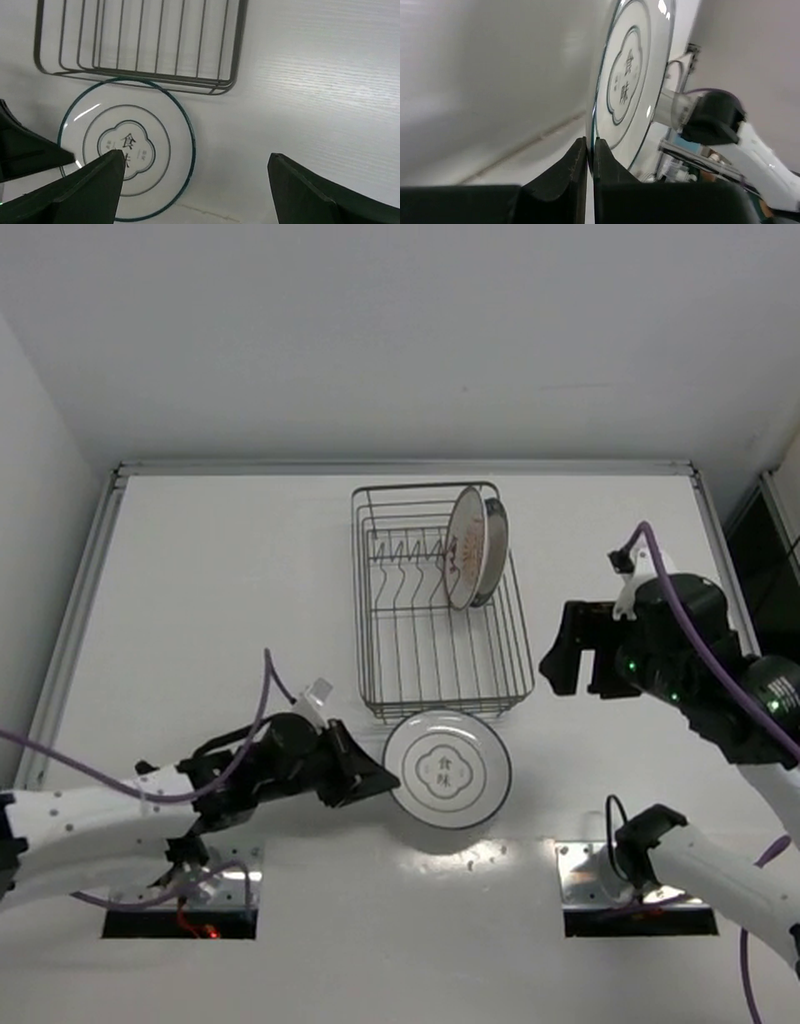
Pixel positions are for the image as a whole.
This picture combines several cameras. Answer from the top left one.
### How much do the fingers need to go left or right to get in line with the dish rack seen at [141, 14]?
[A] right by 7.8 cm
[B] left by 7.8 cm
B

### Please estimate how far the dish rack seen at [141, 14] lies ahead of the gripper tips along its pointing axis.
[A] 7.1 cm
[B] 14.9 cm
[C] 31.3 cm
C

